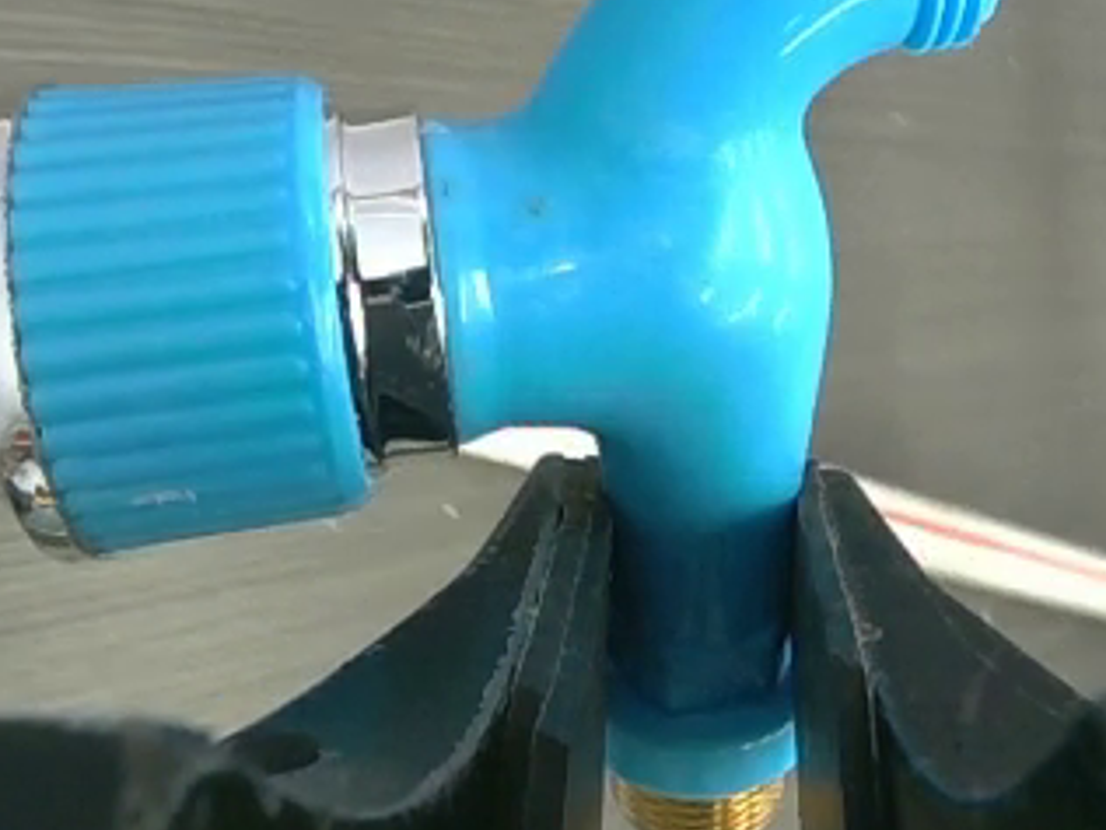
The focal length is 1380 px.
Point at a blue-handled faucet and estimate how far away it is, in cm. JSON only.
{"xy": [204, 299], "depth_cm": 9.6}
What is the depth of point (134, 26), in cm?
30.5
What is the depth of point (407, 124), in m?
0.108
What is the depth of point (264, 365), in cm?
9.8
